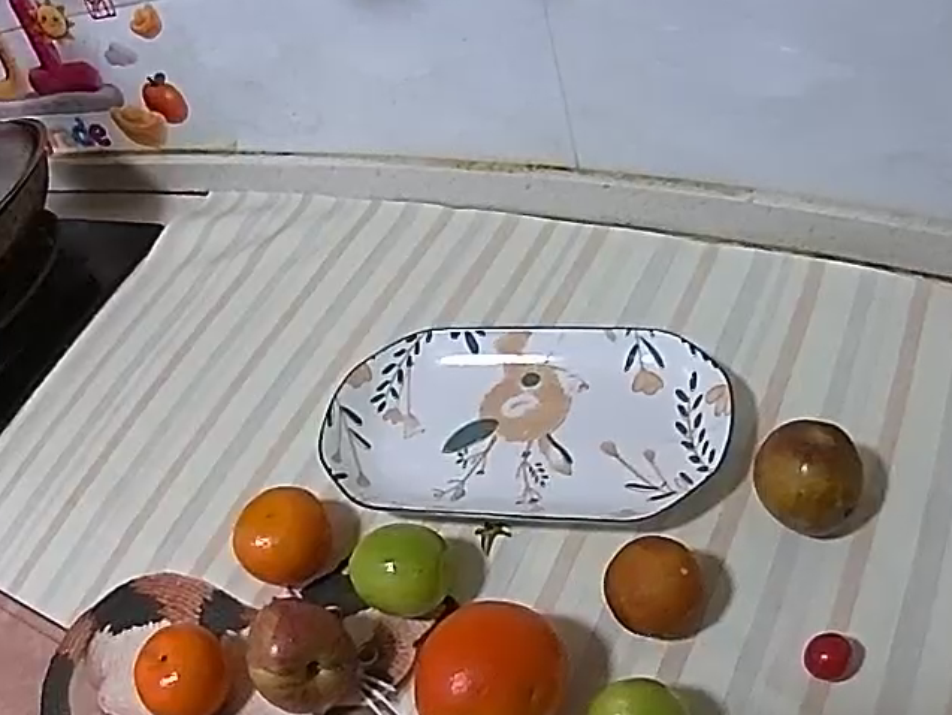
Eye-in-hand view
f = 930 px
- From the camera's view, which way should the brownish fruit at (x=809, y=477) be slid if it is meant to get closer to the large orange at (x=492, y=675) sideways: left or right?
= left
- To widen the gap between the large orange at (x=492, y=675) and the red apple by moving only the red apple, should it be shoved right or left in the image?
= left
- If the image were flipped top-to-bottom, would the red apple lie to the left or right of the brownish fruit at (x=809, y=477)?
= left
